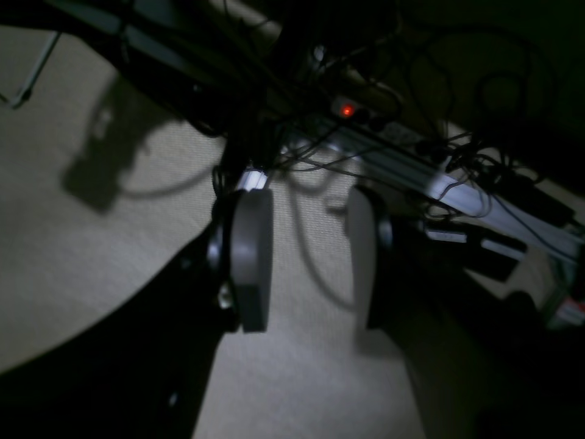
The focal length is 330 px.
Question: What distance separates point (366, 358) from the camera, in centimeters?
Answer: ~38.1 cm

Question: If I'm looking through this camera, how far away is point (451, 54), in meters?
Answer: ~0.305 m

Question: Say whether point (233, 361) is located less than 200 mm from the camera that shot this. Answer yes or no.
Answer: No

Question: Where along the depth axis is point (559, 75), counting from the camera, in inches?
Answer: ~11.6 in

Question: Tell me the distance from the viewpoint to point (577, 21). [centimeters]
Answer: ~28.5 cm

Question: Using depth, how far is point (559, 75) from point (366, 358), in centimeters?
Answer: ~34.4 cm

